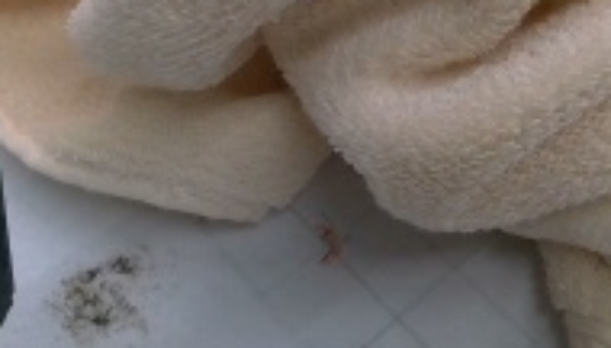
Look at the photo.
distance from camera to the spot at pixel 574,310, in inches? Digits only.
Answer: 6.2
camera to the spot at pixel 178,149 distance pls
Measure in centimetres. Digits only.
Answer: 16.7
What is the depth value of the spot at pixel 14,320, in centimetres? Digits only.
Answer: 15.3
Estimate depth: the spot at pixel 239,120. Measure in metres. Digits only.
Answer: 0.166
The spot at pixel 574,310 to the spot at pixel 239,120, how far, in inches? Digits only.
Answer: 3.3
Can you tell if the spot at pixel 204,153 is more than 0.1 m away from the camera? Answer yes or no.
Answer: yes
